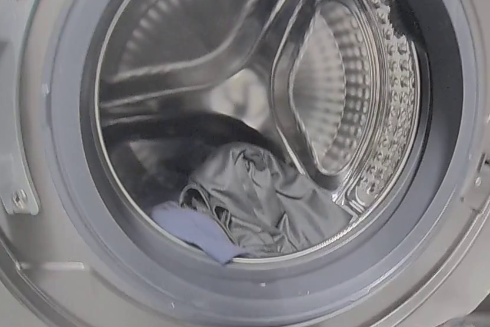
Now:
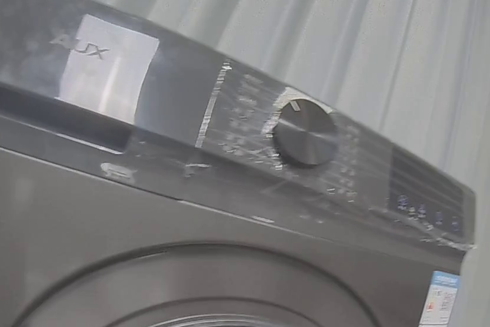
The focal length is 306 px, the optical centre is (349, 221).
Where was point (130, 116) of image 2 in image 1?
out of view
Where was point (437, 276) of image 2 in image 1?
out of view
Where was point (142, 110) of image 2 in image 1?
out of view
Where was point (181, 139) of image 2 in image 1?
out of view
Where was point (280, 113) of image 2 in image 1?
out of view
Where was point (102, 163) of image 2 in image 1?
out of view
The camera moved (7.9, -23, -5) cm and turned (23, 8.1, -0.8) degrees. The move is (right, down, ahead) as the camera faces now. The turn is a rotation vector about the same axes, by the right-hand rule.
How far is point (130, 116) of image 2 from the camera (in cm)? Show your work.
Match in image 1: out of view, so can't triangulate
Depth ≈ 17.6 cm
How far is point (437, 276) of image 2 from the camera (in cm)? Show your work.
Match in image 1: out of view, so can't triangulate
Depth ≈ 39.8 cm
